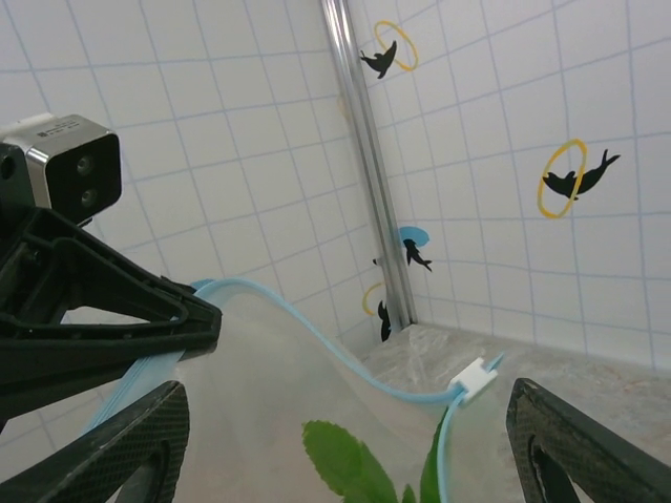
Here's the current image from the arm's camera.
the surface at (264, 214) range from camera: 66.4 centimeters
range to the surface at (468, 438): 45.7 centimeters
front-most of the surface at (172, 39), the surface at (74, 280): the surface at (74, 280)
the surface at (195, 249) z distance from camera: 59.9 centimeters
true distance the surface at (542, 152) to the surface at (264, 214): 41.6 centimeters
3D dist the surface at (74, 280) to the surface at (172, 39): 52.9 centimeters
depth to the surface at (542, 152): 54.5 centimeters
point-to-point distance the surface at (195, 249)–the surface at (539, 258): 50.1 centimeters
